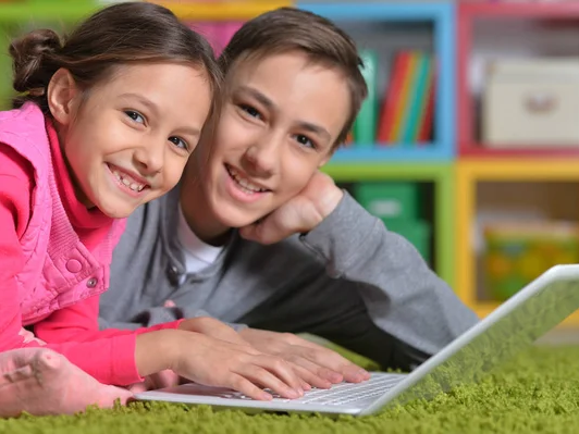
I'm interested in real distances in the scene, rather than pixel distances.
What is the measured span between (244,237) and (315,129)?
0.64 feet

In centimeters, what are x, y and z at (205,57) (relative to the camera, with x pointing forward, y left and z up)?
(110, 10, 19)

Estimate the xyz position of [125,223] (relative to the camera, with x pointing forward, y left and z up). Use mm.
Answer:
(1250, 225, -9)

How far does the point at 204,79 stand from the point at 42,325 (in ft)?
1.21

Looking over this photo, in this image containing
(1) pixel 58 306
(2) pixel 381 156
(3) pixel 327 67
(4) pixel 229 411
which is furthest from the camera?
(2) pixel 381 156

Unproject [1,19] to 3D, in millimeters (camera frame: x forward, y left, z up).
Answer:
(2513, 793, 546)

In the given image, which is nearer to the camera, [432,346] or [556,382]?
[556,382]

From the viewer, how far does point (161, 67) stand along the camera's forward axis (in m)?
1.05

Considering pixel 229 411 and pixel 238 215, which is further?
pixel 238 215

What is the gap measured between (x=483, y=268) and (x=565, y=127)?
542 millimetres

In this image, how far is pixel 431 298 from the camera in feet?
4.46

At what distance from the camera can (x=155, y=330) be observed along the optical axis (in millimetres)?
1043

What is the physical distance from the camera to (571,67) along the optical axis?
255 cm

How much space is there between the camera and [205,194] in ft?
4.31

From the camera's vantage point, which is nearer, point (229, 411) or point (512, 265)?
point (229, 411)

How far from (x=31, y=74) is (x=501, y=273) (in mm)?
1742

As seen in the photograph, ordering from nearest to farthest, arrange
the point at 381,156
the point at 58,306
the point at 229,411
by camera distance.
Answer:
the point at 229,411 → the point at 58,306 → the point at 381,156

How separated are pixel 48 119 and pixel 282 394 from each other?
0.43m

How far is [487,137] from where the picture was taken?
2.57 m

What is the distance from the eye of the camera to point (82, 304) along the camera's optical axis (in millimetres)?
1147

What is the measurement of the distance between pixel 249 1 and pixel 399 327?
1440 mm

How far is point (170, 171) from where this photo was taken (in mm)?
1073

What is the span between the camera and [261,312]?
144 centimetres
